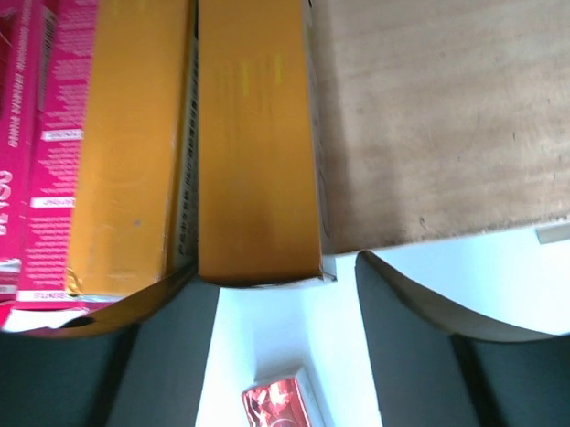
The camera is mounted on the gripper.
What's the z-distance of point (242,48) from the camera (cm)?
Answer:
12.5 cm, roughly.
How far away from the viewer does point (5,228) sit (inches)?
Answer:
Maybe 5.8 in.
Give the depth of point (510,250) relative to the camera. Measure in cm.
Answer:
Looks like 33.6 cm.
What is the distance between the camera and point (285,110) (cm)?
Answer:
Around 11.7 cm.
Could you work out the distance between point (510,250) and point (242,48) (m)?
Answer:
Estimated: 0.326 m.
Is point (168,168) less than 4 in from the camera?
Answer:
no
